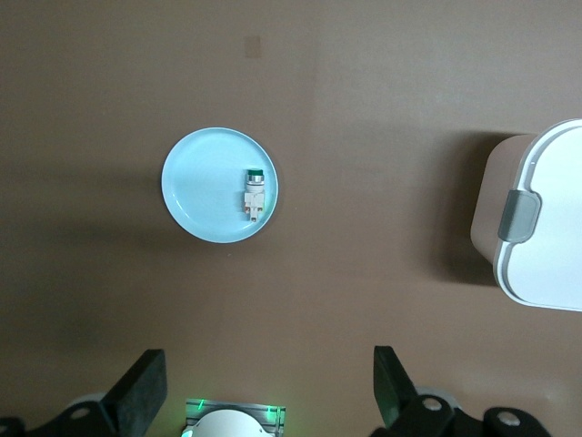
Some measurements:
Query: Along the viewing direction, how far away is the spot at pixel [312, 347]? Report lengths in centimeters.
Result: Close to 65.5 cm.
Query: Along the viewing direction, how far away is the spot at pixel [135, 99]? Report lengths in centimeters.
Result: Close to 54.1 cm.
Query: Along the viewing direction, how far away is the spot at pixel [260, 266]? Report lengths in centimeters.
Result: Close to 61.3 cm.
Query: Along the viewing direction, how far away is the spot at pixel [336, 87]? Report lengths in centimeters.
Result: Close to 53.2 cm.
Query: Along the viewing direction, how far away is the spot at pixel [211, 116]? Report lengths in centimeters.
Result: Close to 54.6 cm.
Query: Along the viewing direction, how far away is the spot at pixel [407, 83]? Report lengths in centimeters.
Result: Close to 52.9 cm.
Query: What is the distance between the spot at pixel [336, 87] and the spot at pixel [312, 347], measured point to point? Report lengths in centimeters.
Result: Looks like 45.4 cm.
